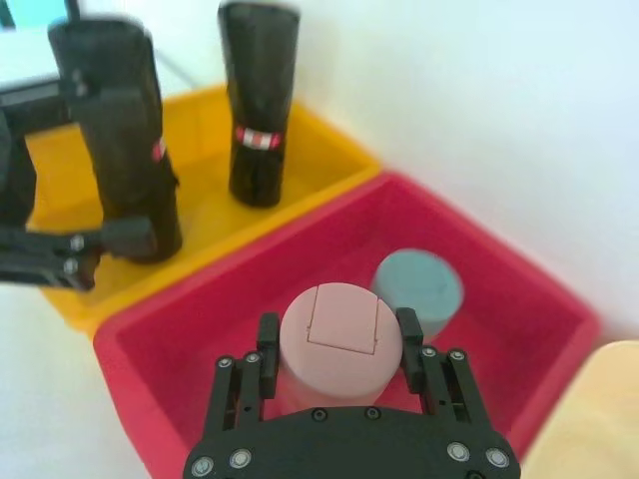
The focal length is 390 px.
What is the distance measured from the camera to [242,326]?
0.271m

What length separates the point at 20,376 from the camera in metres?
0.236

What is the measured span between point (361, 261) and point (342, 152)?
9.2 cm

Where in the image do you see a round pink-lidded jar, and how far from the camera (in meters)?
(339,362), 0.133 meters

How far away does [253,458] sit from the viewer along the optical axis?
92 millimetres

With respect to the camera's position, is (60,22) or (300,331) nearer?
(300,331)

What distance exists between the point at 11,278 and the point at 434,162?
256mm

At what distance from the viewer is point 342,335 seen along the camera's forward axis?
0.458 ft

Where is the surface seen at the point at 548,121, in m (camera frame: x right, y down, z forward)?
(0.131, -0.068, 0.225)

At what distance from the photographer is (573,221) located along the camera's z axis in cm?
24.0

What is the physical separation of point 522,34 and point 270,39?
0.144 meters

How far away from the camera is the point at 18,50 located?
0.447m

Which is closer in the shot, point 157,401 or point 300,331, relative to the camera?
point 300,331

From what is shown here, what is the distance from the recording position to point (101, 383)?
0.238m

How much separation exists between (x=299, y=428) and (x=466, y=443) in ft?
0.134

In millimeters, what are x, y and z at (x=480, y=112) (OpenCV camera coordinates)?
(101, -81, 248)

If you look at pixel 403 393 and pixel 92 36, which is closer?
pixel 92 36

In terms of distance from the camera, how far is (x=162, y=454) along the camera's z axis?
0.520ft
